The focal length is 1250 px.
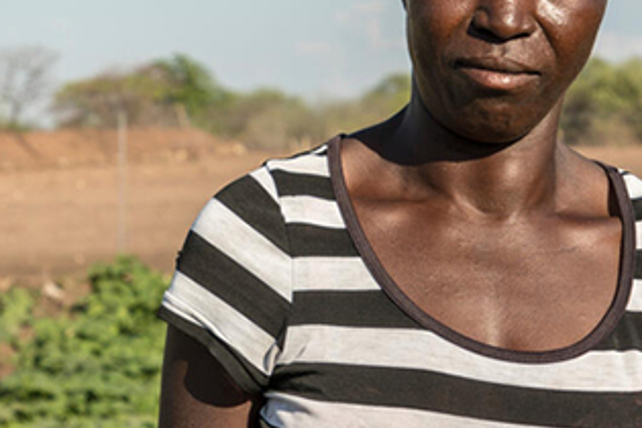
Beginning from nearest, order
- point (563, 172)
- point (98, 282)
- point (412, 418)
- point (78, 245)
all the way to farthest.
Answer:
point (412, 418) → point (563, 172) → point (98, 282) → point (78, 245)

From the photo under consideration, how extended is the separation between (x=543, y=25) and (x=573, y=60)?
0.06m

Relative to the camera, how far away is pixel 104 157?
31720 millimetres

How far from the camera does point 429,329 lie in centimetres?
129

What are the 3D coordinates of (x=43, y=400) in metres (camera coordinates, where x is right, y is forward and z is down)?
(-1.58, 7.00, 1.07)

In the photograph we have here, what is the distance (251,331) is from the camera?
127cm

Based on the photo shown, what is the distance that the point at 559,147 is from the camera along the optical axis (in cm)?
149

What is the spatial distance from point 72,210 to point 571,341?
2042 centimetres

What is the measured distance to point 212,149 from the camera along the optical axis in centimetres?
3349

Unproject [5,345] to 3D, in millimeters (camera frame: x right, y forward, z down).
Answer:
(-2418, 9388, 1009)

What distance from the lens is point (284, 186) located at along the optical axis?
1.35 metres

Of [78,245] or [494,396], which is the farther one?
[78,245]

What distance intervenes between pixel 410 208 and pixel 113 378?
6074 mm

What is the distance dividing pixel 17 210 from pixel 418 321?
2079 cm

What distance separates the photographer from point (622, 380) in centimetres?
130

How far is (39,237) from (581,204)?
17.8m

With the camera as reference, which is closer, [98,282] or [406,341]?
[406,341]

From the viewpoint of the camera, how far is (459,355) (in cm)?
128

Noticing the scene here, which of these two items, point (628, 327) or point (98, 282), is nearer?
point (628, 327)

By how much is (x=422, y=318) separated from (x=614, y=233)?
0.89 ft

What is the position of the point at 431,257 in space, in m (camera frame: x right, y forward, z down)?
(0.12, 1.36, 0.05)

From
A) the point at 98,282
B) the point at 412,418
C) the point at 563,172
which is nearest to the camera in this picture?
the point at 412,418

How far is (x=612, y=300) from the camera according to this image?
1.36m
